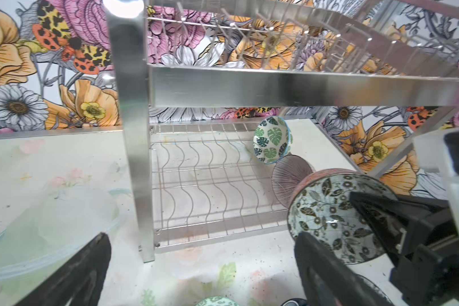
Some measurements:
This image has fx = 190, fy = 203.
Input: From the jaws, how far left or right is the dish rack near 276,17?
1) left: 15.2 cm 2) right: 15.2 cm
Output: 2
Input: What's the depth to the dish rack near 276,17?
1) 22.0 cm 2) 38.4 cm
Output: 2
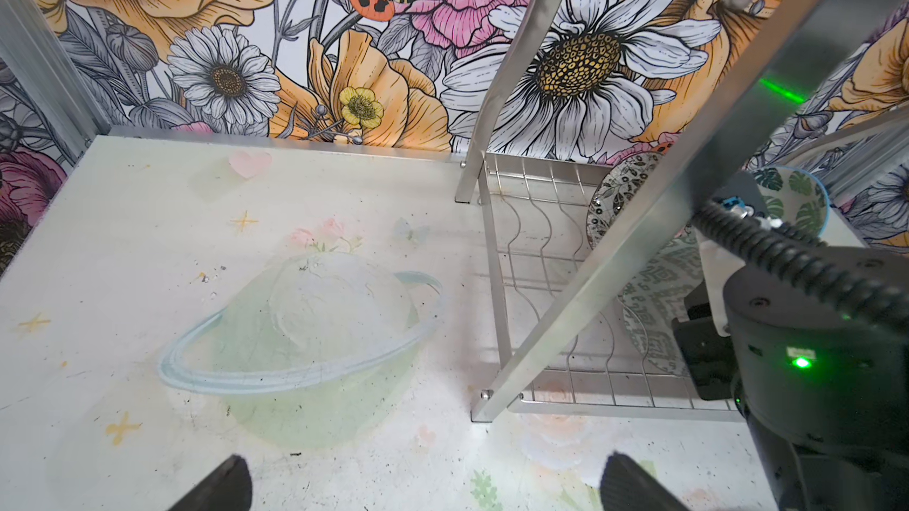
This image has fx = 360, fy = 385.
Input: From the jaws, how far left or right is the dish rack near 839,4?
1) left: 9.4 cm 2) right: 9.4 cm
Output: 2
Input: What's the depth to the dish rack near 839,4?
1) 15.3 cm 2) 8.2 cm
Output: 2
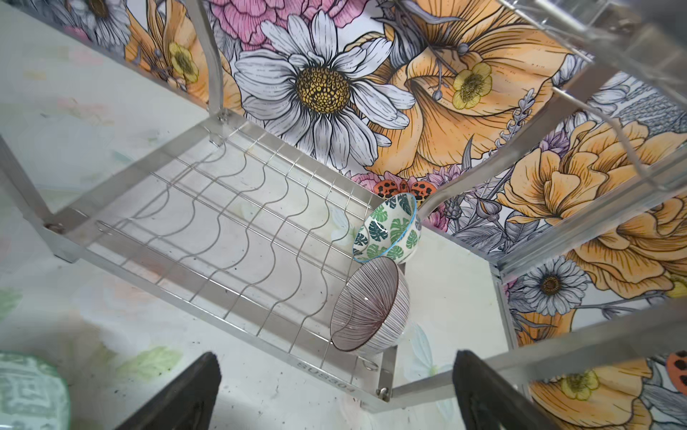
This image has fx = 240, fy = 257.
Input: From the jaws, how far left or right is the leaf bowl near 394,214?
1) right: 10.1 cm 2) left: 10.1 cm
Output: 1
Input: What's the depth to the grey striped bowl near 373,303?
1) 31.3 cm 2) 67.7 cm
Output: 1
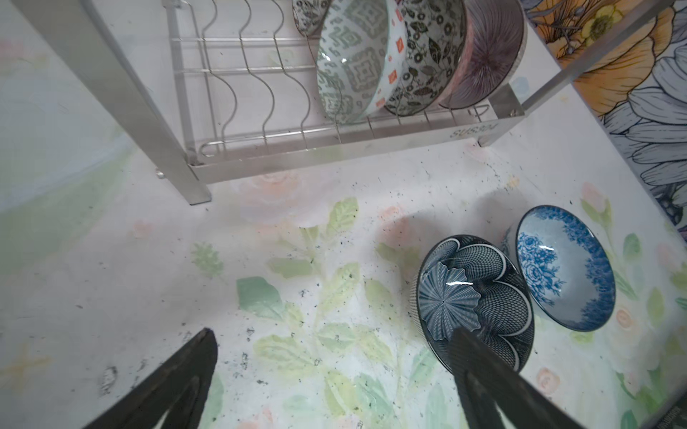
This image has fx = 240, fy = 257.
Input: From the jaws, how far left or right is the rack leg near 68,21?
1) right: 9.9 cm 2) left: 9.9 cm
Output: 2
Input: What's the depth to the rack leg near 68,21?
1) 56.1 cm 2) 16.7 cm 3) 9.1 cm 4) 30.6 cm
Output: 3
